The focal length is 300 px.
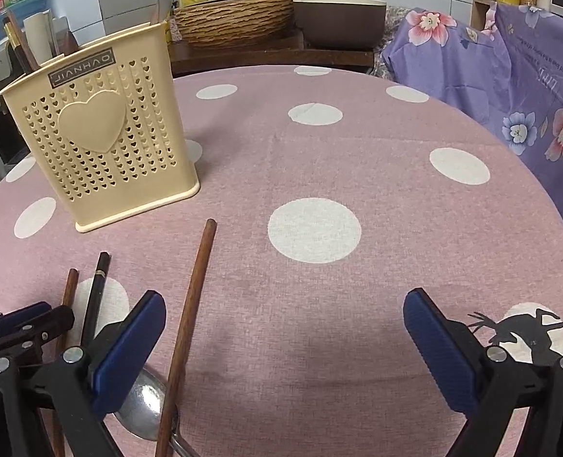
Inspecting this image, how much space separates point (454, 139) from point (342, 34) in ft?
1.455

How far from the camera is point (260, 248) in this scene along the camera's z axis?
21.8cm

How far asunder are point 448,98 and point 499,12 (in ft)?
1.659

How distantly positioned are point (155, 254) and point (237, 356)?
107 millimetres

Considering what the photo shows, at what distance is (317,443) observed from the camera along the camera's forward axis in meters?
0.124

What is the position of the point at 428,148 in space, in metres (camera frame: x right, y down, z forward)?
(0.166, -0.088, 0.297)

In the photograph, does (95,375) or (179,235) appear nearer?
(95,375)

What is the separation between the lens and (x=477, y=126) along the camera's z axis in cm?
33.2

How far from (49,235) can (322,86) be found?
43.6 centimetres

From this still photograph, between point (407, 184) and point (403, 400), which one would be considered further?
point (407, 184)

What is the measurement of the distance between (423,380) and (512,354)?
0.067 m

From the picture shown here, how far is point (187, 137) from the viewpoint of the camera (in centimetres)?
34.7

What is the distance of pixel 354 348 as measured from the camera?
16.0 centimetres

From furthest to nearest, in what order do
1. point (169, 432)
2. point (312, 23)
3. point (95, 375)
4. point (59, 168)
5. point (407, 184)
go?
point (312, 23) → point (407, 184) → point (59, 168) → point (169, 432) → point (95, 375)

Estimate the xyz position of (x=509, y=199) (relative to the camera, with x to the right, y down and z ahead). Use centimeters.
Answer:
(22.8, -2.5, 23.2)

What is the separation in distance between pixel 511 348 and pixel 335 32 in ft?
2.276

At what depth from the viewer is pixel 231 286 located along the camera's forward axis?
19.7cm

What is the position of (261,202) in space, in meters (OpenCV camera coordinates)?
(-0.017, -0.022, 0.252)

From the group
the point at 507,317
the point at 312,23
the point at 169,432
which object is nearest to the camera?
the point at 169,432

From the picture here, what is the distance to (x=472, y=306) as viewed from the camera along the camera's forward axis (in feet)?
0.546

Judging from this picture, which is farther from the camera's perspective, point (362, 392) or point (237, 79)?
point (237, 79)

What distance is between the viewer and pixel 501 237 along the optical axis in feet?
0.662

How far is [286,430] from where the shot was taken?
13.0cm
